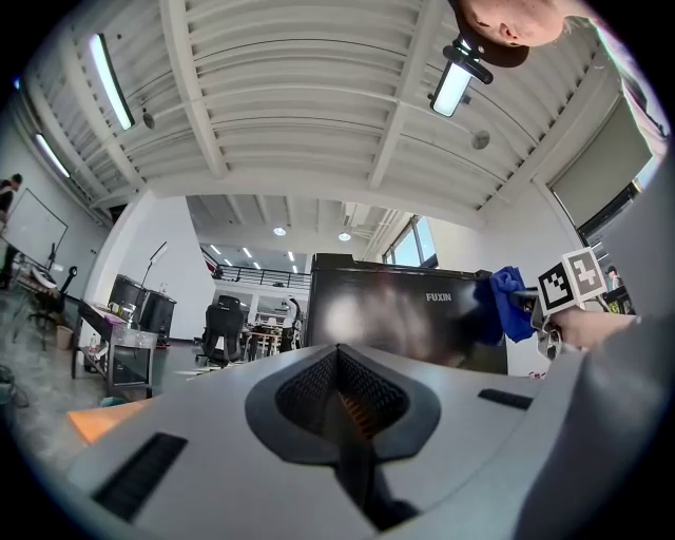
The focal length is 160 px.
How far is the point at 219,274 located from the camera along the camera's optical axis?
18.291 ft

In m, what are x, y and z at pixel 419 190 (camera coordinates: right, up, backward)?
(1.139, 1.040, -1.920)

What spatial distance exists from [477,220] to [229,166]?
3673 mm

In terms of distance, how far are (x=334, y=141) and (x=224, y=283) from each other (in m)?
6.199

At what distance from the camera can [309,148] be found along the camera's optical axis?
1527mm

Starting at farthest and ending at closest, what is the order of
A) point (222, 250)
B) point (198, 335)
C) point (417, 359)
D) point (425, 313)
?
point (222, 250)
point (198, 335)
point (425, 313)
point (417, 359)

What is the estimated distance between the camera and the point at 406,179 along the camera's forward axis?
5.959 ft

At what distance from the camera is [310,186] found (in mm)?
1745

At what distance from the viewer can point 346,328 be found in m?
0.211

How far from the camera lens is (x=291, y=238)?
563.8 cm

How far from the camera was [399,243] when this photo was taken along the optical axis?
575.1 centimetres

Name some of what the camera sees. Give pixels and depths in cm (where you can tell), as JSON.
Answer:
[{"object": "fridge", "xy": [411, 317], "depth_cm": 22.2}, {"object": "cloth", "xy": [505, 307]}]

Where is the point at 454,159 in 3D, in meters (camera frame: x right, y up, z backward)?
(1.415, 1.279, -1.442)

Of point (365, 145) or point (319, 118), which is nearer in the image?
point (319, 118)

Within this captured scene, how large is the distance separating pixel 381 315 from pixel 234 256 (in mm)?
6782

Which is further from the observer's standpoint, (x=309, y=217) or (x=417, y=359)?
(x=309, y=217)

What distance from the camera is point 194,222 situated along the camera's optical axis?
463.8 centimetres

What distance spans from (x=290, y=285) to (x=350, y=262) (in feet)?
19.206
